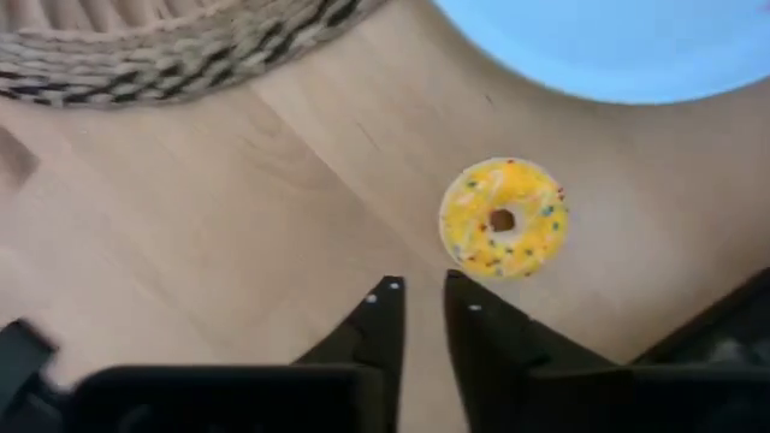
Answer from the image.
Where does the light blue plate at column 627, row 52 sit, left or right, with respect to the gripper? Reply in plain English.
From the hand's current position, the light blue plate at column 627, row 52 is to the right.

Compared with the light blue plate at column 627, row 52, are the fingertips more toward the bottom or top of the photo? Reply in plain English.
The fingertips are closer to the bottom edge than the light blue plate at column 627, row 52.

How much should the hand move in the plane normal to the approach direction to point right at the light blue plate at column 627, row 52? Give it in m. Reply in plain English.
In the gripper frame, pointing the fingers straight at the light blue plate at column 627, row 52 calls for a shift of 0.067 metres to the right and 0.063 metres up.

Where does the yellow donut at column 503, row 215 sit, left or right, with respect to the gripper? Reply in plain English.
From the hand's current position, the yellow donut at column 503, row 215 is to the right.

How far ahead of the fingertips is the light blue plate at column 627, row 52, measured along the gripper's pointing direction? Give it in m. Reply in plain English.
To be level with the light blue plate at column 627, row 52, the gripper must still advance 0.043 metres.

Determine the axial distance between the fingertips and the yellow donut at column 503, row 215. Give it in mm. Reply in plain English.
Measured along the approach axis, the fingertips are short of the yellow donut at column 503, row 215 by 37 millimetres.

